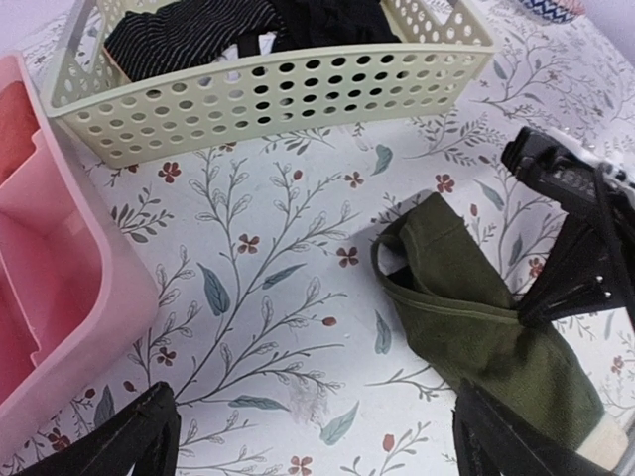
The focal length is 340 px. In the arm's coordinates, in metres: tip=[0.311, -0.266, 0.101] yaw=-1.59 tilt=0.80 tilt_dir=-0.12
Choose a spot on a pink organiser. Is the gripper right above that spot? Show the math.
Pink organiser: pixel (77, 293)
Spot straight below the gripper: (300, 379)
Gap right in the image: about -0.149 m
Gap up in the image: about 0.042 m
Image right, in the arm's axes = (cos(yaw), sin(yaw)) = (cos(-1.59), sin(-1.59)) = (-0.019, -1.000)
Image up, in the arm's axes = (-sin(yaw), cos(yaw)) = (1.000, -0.019)
Move = gap right * image right + gap up * image up = -0.149 * (-0.019, -1.000) + 0.042 * (1.000, -0.019) = (0.045, 0.148) m
Target = tip + move = (0.311, -0.266) + (0.045, 0.148) = (0.356, -0.118) m
Distance to move = sqrt(0.045^2 + 0.148^2) = 0.155 m
Lined up (within 0.02 m)? 0.155 >= 0.02, so no
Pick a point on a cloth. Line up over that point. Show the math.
Cloth: pixel (189, 34)
Spot straight below the gripper: (300, 379)
Gap right in the image: about -0.093 m
Gap up in the image: about 0.234 m
Image right, in the arm's axes = (cos(yaw), sin(yaw)) = (cos(-1.59), sin(-1.59)) = (-0.019, -1.000)
Image up, in the arm's axes = (-sin(yaw), cos(yaw)) = (1.000, -0.019)
Move = gap right * image right + gap up * image up = -0.093 * (-0.019, -1.000) + 0.234 * (1.000, -0.019) = (0.236, 0.089) m
Target = tip + move = (0.311, -0.266) + (0.236, 0.089) = (0.547, -0.177) m
Distance to move = sqrt(0.236^2 + 0.089^2) = 0.252 m
Lined up to begin with (within 0.02 m)? 0.252 >= 0.02, so no
